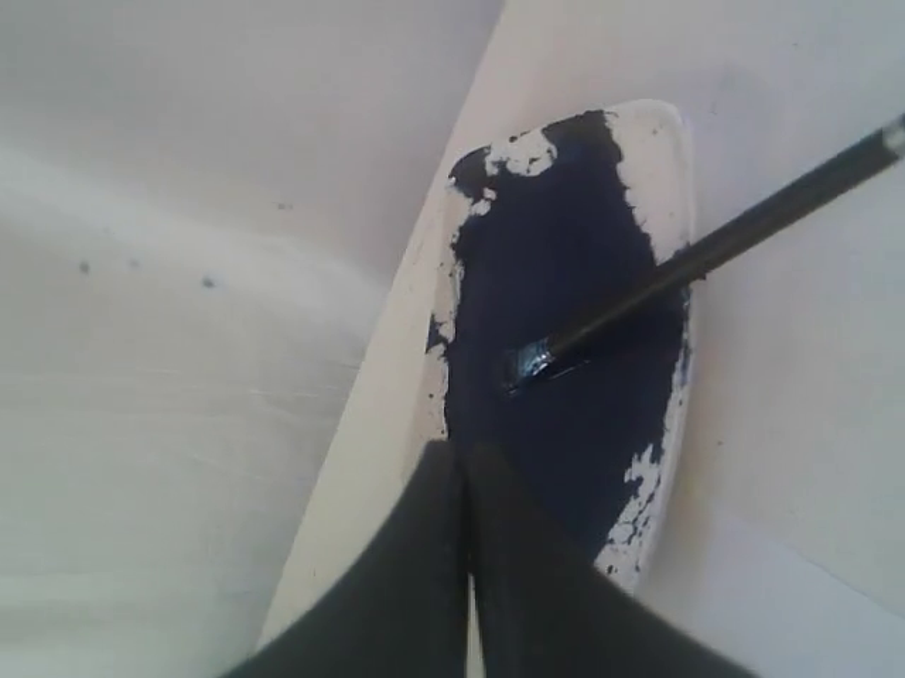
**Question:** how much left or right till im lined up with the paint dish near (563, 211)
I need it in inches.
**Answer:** Estimate: 2.5 inches right.

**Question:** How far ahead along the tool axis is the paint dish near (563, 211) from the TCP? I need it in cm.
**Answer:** Estimated 27.5 centimeters.

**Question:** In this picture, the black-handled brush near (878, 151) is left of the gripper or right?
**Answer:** Easy: right.

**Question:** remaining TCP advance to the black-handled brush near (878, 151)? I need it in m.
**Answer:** Close to 0.081 meters.

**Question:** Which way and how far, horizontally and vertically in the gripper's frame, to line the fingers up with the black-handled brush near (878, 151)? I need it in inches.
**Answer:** It's 4.3 inches right and 1.9 inches up.

